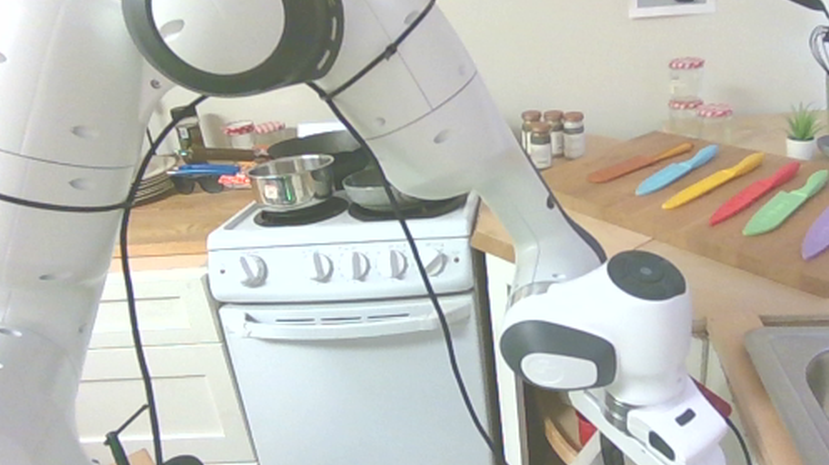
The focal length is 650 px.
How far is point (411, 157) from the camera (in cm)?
48.1
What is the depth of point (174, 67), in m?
0.36
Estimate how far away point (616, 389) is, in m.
0.62
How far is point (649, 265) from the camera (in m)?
0.58
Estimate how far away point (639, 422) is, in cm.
61.9
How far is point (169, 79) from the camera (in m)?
0.37
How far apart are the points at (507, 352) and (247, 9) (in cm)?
37.0
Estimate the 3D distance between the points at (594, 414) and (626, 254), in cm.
23.6
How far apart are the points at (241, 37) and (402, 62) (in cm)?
11.9
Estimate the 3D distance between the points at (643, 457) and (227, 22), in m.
0.56
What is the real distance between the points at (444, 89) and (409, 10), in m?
0.06
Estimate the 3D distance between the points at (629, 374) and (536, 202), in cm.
18.3
